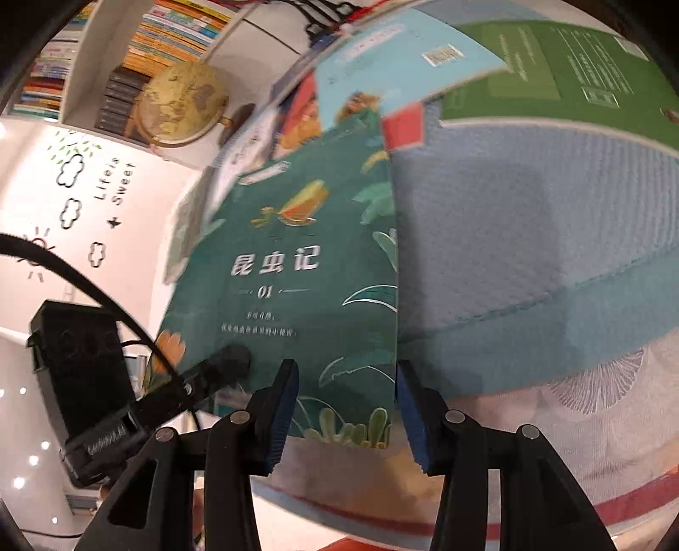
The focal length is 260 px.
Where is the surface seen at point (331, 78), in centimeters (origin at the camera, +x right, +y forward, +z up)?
(-1.2, 20.5, 23.6)

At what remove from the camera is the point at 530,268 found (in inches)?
3.70

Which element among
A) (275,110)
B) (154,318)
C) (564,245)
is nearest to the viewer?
(564,245)

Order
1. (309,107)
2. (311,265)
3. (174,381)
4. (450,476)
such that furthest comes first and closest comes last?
(309,107), (311,265), (174,381), (450,476)

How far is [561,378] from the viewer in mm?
80

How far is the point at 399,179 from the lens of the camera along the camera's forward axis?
5.76 inches

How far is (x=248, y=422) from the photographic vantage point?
7.4 cm

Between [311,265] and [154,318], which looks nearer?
[311,265]

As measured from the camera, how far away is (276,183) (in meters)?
0.195

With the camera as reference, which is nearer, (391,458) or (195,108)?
(391,458)

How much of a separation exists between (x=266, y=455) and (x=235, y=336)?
9.9 centimetres

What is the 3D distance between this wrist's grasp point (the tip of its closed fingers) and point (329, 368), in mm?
10

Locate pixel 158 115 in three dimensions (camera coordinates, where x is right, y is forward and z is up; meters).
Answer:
(-0.346, 0.305, 0.348)

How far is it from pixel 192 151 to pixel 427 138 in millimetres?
769

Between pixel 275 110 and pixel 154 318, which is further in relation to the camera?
pixel 154 318

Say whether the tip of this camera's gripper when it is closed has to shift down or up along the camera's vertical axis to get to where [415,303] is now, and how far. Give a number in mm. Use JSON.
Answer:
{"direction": "up", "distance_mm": 35}

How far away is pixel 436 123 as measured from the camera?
0.128m

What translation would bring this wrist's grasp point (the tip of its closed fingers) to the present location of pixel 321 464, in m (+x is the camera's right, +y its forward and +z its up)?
(-0.016, 0.027, -0.078)

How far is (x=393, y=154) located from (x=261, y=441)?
0.561ft

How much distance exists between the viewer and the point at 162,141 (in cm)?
37.8

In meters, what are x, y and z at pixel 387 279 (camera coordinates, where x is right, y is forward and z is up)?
(0.021, 0.124, 0.009)

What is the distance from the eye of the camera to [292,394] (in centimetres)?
10.3

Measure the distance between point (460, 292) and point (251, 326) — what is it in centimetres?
11.6

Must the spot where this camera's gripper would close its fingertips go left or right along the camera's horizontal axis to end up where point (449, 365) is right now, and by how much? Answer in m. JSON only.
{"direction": "right", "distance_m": 0.050}

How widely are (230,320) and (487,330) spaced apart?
0.481 feet

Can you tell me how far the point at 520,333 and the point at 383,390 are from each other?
0.067 meters

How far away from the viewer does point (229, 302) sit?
0.532 feet
